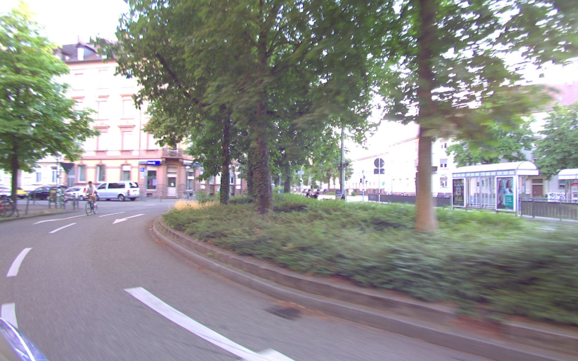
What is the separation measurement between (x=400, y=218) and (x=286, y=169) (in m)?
14.8

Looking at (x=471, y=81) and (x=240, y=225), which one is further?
(x=240, y=225)

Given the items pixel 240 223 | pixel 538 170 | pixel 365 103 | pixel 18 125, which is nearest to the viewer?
pixel 240 223

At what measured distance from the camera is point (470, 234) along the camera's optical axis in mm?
5921

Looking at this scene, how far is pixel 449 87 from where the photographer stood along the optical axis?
5.72 m

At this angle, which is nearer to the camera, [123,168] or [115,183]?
[115,183]

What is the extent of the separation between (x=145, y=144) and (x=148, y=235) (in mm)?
30620

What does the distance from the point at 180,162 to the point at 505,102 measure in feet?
117

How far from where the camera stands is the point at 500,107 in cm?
584

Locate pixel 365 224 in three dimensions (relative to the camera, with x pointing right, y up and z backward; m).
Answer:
(1.83, -1.01, -8.11)

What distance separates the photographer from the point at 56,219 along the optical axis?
1597 centimetres

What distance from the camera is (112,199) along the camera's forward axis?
113 feet

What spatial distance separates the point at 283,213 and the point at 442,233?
583 cm

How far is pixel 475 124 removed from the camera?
5.86 metres

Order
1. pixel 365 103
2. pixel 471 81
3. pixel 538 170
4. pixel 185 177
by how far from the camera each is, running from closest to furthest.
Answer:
pixel 471 81 → pixel 365 103 → pixel 538 170 → pixel 185 177

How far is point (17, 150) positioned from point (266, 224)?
17328 millimetres

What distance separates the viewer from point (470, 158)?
49.0 meters

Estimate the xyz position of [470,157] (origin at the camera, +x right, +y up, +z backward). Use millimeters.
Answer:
(26373, 3288, -48973)

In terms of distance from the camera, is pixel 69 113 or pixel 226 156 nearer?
pixel 226 156

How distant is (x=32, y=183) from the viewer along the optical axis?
139ft

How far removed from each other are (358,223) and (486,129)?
3533mm

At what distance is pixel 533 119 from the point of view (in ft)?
20.8

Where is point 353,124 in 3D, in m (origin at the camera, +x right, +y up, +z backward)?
(1.56, 1.34, -8.26)
